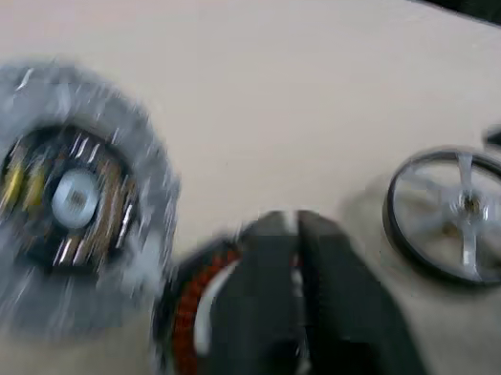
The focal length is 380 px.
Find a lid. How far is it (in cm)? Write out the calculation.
Pixel: (62, 200)
Endpoints: (65, 64), (65, 337)
Span in the image = 337 - 64 = 273 px
True span ≈ 9.5 cm
Depth = focal length × true span / span in the image = 380 × 9.5 / 273 = 13.2 cm
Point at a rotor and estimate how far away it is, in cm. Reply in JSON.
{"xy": [468, 213], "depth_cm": 20.0}
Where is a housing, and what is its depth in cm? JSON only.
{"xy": [183, 315], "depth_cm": 15.2}
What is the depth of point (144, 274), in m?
0.147
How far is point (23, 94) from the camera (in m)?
0.121
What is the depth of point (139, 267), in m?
0.146
